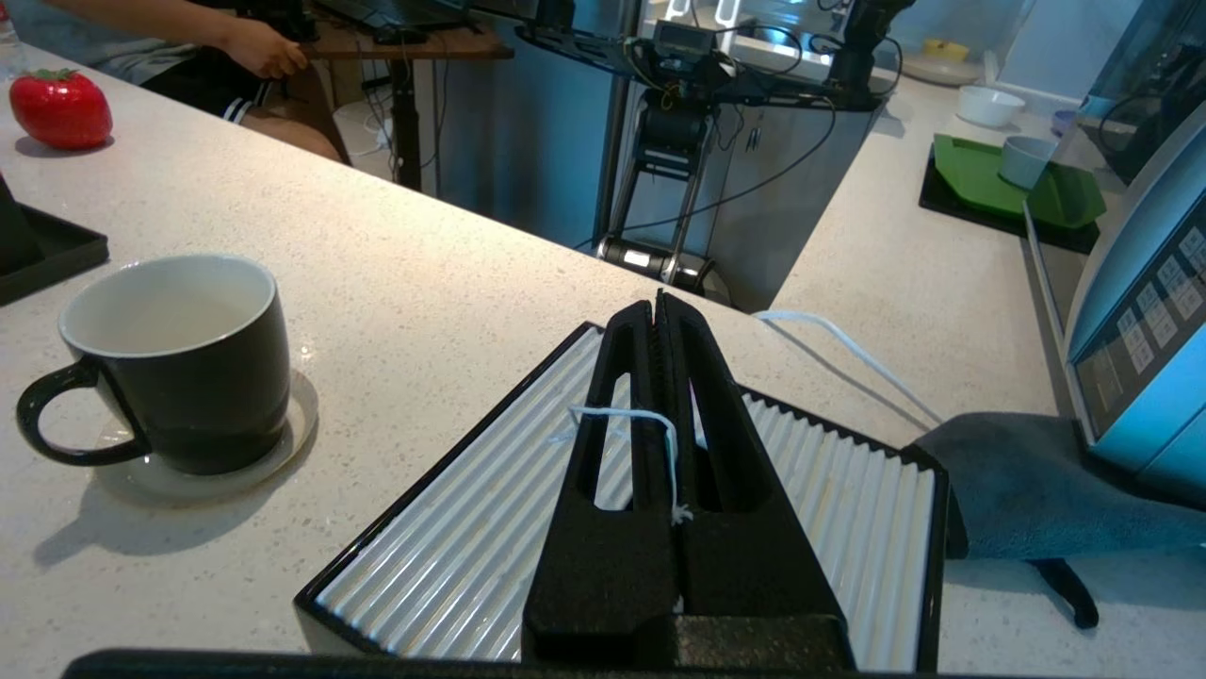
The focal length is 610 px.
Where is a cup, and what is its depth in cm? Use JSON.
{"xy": [173, 326], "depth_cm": 31.6}
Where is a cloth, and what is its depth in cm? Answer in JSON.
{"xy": [123, 55], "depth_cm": 105.7}
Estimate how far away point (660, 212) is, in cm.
135.8
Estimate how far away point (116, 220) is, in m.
0.514
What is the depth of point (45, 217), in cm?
47.4
